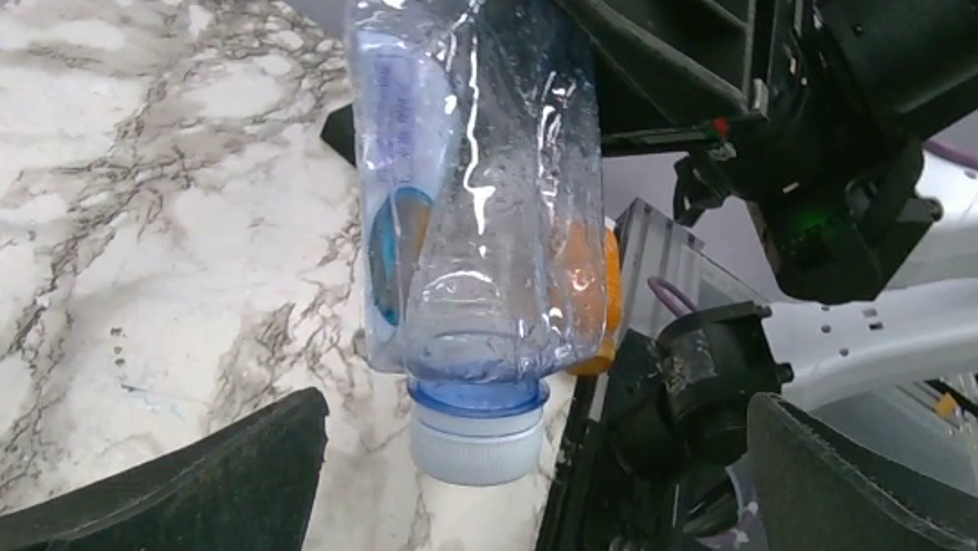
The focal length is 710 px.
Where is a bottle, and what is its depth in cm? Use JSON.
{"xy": [479, 147], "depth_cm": 14.3}
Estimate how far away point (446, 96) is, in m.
0.140
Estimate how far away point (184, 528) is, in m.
0.094
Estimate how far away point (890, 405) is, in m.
0.816
